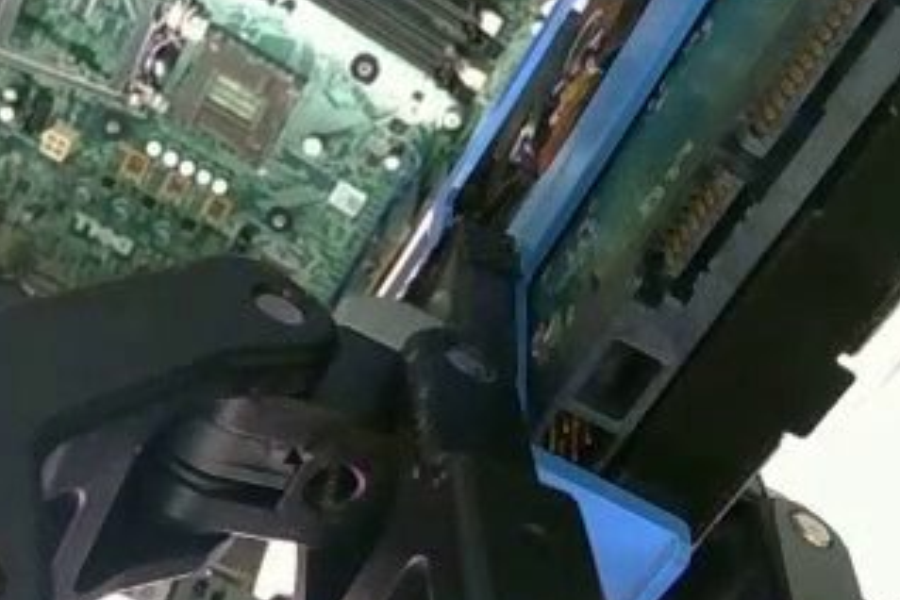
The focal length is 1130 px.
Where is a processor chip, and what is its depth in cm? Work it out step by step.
Position in the image: (236, 97)
Edge pixels: (187, 70), (284, 121)
Apparent size = √((284 − 187)² + (121 − 70)²) = 110 px
True size ≈ 4.2 cm
Depth = focal length × true size ÷ apparent size = 1130 × 4.2 ÷ 110 = 43.1 cm
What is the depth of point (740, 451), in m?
0.120
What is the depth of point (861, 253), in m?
0.107
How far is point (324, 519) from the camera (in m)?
0.107
